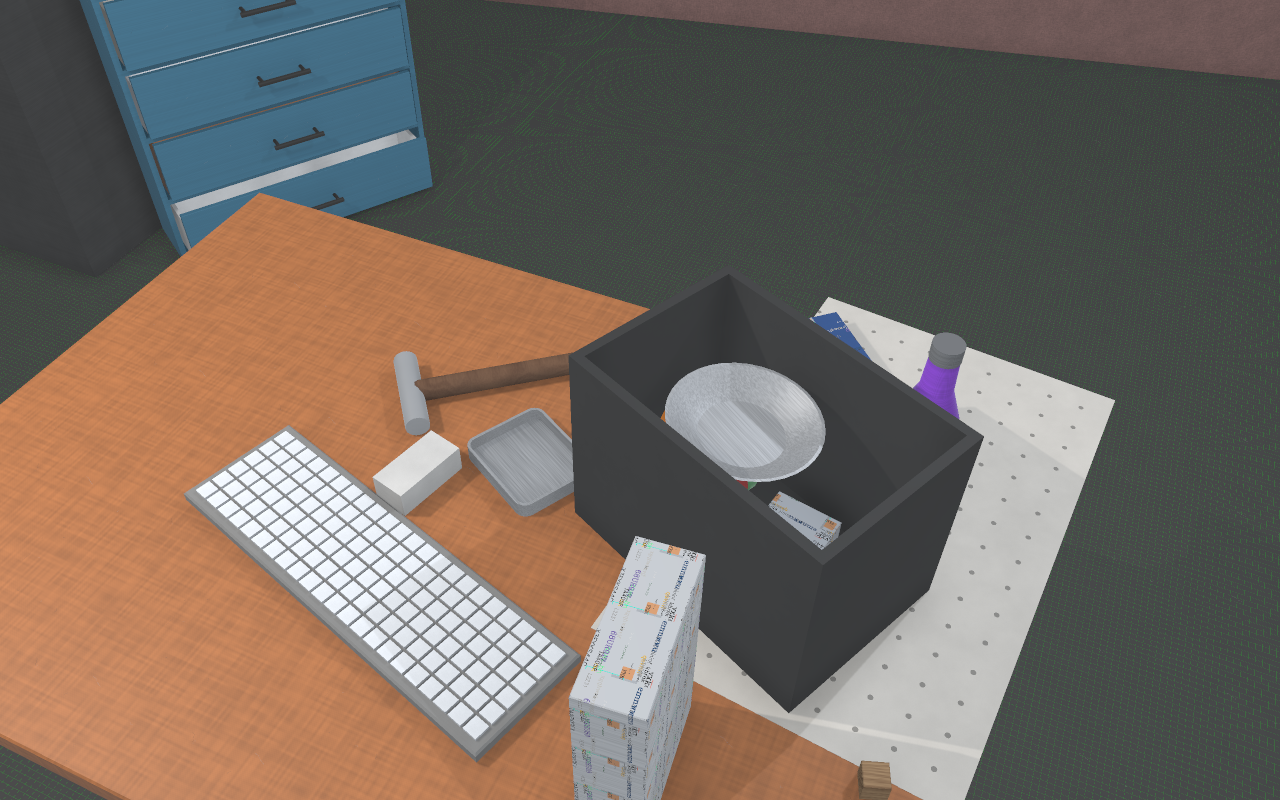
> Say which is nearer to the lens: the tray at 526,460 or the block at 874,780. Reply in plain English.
Closer: the block
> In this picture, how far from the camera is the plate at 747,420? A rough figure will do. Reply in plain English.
About 99 cm.
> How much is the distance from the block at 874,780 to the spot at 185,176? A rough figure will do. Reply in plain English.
Approximately 199 cm.
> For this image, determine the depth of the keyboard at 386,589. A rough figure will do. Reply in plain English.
101 cm from the camera.
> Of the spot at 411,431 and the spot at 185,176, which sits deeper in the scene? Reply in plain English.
It's the spot at 185,176.
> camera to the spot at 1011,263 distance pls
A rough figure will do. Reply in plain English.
It's roughly 247 cm from the lens.
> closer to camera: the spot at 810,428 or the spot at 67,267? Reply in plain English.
It's the spot at 810,428.
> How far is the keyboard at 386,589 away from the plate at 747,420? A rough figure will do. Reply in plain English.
About 38 cm.
